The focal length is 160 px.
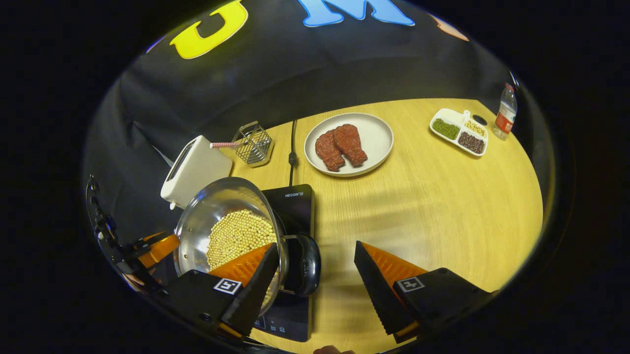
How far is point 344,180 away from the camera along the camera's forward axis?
31.7 centimetres

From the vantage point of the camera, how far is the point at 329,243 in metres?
0.254

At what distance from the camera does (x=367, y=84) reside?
0.389 meters

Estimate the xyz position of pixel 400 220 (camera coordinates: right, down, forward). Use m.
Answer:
(0.141, 0.076, 0.231)

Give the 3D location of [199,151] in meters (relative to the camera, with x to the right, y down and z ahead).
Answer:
(-0.329, -0.094, 0.348)

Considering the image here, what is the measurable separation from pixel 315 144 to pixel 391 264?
1.083ft

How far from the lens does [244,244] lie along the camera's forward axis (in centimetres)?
21.6

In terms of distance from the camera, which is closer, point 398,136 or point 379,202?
point 379,202

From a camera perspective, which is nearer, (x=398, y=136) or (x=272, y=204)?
(x=272, y=204)

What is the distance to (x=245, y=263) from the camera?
4.00 inches

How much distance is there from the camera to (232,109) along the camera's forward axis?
1.479ft

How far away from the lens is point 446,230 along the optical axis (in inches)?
7.26

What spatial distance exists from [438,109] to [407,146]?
0.241m

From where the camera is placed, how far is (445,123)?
0.924 ft

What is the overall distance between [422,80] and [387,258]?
0.582m

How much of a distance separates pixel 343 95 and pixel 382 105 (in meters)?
0.128

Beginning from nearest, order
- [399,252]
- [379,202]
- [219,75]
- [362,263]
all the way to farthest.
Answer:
[362,263], [399,252], [379,202], [219,75]

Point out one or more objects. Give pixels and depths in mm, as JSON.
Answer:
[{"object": "tabletop", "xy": [433, 206], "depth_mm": 218}, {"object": "induction cooktop", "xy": [295, 206], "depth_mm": 251}, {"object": "pot", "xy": [229, 235], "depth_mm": 233}]
